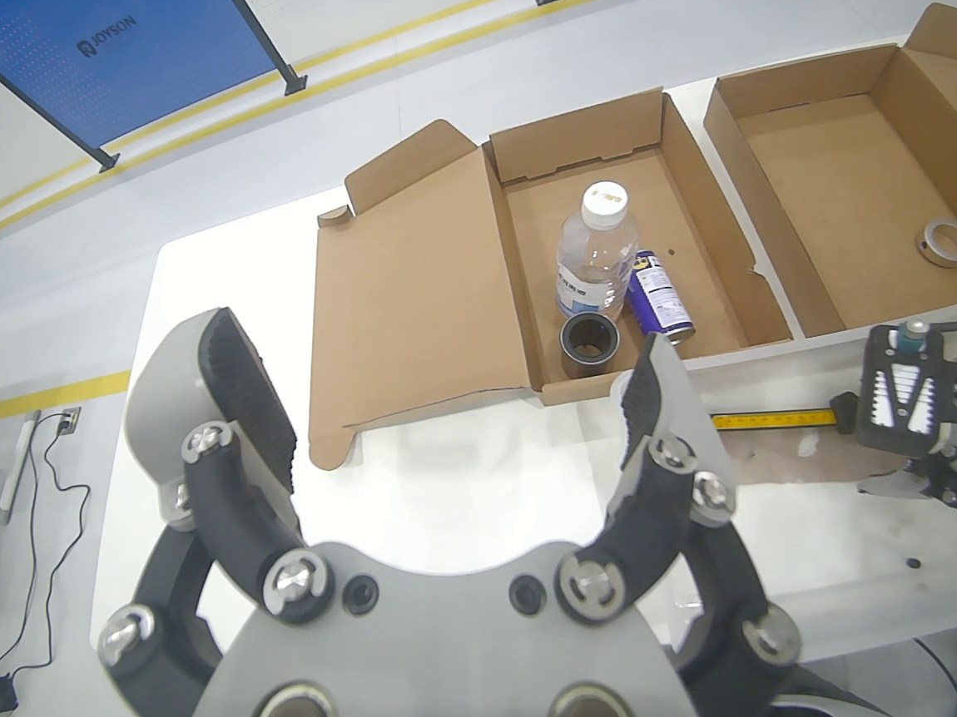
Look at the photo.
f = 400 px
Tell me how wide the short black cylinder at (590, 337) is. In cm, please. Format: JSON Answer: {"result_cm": 4.9}
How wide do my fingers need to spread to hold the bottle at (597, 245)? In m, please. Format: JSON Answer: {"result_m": 0.057}
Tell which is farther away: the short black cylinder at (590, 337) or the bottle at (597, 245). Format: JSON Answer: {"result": "short black cylinder"}
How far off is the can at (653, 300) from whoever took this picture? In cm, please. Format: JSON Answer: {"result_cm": 37.4}
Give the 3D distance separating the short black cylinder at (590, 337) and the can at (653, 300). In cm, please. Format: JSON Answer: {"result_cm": 7.3}
